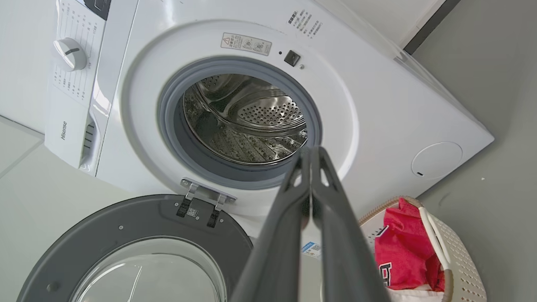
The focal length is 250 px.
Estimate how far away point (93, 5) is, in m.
0.385
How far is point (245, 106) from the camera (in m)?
0.937
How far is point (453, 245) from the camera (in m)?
0.452
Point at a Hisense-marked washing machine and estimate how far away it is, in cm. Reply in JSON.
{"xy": [186, 32], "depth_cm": 41.3}
